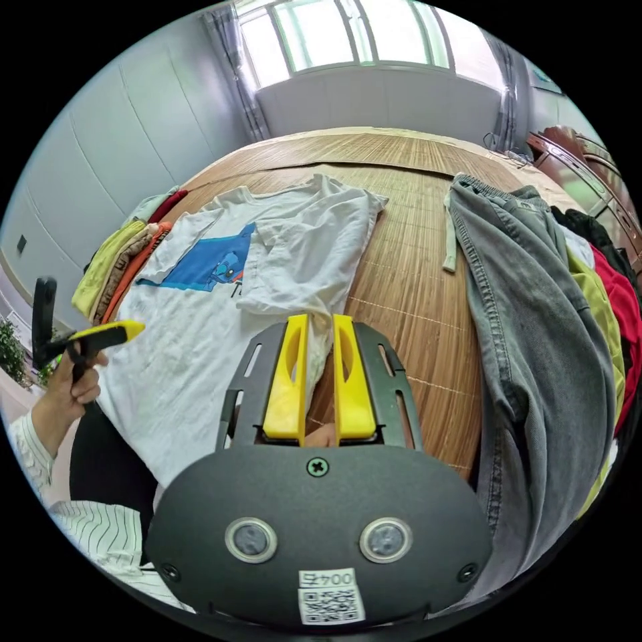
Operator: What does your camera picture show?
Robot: It shows a gripper with yellow fingers over a white T-shirt, with other clothing spread around it in a bright room.
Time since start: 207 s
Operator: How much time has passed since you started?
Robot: 207 seconds
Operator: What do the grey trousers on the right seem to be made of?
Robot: Denim, by the look of it
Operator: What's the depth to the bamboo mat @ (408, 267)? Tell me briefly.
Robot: About 0.233 m from the camera.
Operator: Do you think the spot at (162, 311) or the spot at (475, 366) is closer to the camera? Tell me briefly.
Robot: The spot at (475, 366), it seems.
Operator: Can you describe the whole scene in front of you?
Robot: I'm looking through a round fisheye view at clothes laid out on a brown slatted mat, with a white printed T-shirt in the middle, grey trousers on the right and more colourful clothes on both sides. My black gripper with yellow fingers reaches in from the bottom, and a person in striped sleeves is holding another black and yellow device on the left. Behind the mat are pale walls and a bright window with curtains.
